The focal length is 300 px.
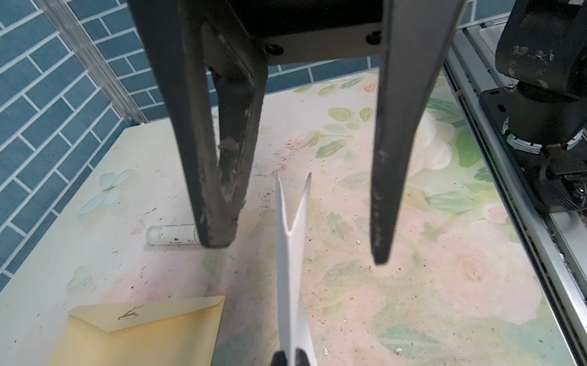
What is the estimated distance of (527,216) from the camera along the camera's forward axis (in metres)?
0.304

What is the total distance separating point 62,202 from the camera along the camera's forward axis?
58.9 centimetres

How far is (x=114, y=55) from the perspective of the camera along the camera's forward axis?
68.2 cm

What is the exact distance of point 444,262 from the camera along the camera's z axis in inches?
11.62

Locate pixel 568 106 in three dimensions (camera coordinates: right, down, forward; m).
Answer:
(0.262, -0.068, 0.293)

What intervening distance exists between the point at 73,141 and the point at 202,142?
2.319ft

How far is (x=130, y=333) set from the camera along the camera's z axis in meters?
0.341

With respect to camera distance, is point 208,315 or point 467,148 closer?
point 208,315

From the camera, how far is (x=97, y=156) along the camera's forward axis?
67.8 centimetres

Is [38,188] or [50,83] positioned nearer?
[38,188]

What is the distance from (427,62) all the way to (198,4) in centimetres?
6.1

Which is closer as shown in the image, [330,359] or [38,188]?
[330,359]

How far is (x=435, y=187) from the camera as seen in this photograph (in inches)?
14.08

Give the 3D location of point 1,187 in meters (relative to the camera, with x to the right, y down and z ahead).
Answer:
(-0.497, 0.006, 0.495)

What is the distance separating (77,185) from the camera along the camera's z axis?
0.624m

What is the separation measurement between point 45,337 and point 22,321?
65 mm

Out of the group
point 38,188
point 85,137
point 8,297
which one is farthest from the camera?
point 85,137

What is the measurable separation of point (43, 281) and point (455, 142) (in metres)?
0.628

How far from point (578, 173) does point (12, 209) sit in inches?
31.49

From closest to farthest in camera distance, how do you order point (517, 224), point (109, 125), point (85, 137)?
point (517, 224), point (85, 137), point (109, 125)

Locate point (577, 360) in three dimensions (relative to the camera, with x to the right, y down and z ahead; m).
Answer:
(0.221, 0.129, 0.232)

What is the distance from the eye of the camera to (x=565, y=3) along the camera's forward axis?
0.832ft

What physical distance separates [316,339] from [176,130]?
0.837 feet
